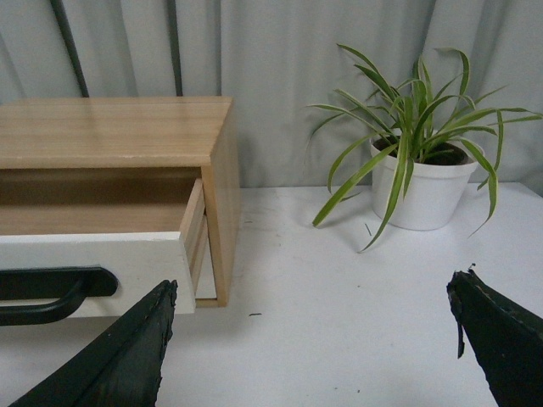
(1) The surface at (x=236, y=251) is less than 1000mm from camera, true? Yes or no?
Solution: Yes.
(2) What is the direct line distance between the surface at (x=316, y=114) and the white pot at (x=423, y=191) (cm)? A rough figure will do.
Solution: 23cm
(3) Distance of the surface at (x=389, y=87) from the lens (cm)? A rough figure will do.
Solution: I'd estimate 59cm.
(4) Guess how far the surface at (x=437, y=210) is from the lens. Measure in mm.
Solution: The camera is 546mm from the surface at (x=437, y=210).
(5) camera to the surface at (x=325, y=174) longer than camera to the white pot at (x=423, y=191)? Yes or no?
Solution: Yes.
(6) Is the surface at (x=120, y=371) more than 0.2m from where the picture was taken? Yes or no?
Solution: No.
